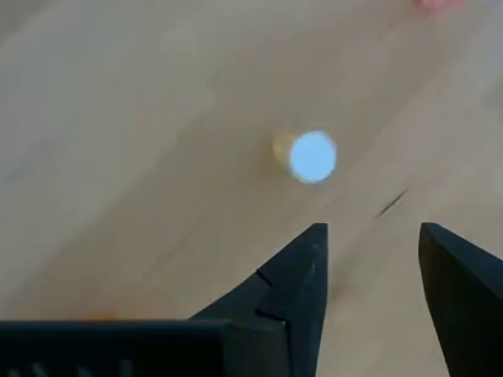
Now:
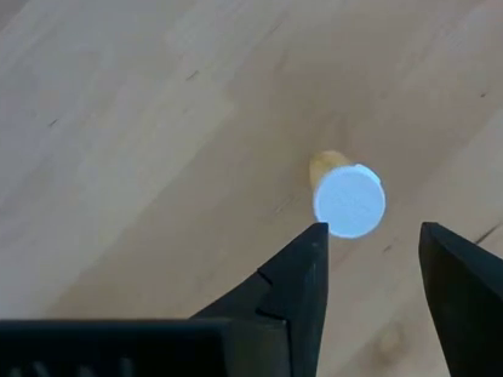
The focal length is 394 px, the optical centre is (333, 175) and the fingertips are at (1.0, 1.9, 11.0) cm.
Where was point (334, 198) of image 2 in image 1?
[304, 153]
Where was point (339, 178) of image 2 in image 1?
[306, 140]
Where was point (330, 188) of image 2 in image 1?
[300, 147]
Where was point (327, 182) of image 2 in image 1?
[298, 143]
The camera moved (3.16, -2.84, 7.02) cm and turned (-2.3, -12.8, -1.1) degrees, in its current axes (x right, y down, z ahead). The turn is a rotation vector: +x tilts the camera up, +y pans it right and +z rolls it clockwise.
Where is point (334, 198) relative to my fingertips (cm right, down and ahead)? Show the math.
Match in image 1: (304, 153)
Lens distortion: small
Corrected for the turn = (304, 153) rotated by (2.3, 12.8, 1.1) degrees = (393, 137)
Shift in y = 137 - 198 = -61 px
Pixels from centre = 137 - 175 = -38 px
Depth = (focal length * move down - pixels from centre * move ahead) / shift = (394 * (-2.84) - (-38) * 7.02) / (-61) = (-1118.96 - (-266.76)) / (-61) = -852.2 / (-61) = 14.0 cm
Right of the camera = (x - centre x) * depth / focal length = (334 - 333) * 14.0 / 394 = 0.0 cm
Down from the camera = (y - centre y) * depth / focal length = (198 - 175) * 14.0 / 394 = 0.8 cm
From the fingertips = (right, down, depth) - fingertips = (0.0, 0.8, 14.0) - (1.0, 1.9, 11.0) = (-1.0, -1.1, 3.0) cm
Between the fingers? no
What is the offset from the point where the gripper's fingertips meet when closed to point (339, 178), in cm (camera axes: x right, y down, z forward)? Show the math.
Match in image 1: (306, 140)
Lens distortion: small
Corrected for the turn = (306, 140) rotated by (2.3, 12.8, 1.1) degrees = (395, 124)
Shift in x = 395 - 339 = 56 px
Pixels from centre = 395 - 333 = 62 px
Depth = (focal length * move right - pixels from centre * move ahead) / shift = (394 * 3.16 - 62 * 7.02) / 56 = (1245.04 - 435.24) / 56 = 809.8 / 56 = 14.5 cm
Right of the camera = (x - centre x) * depth / focal length = (339 - 333) * 14.5 / 394 = 0.2 cm
Down from the camera = (y - centre y) * depth / focal length = (178 - 175) * 14.5 / 394 = 0.1 cm
From the fingertips = (right, down, depth) - fingertips = (0.2, 0.1, 14.5) - (1.0, 1.9, 11.0) = (-0.8, -1.8, 3.5) cm
Between the fingers? no
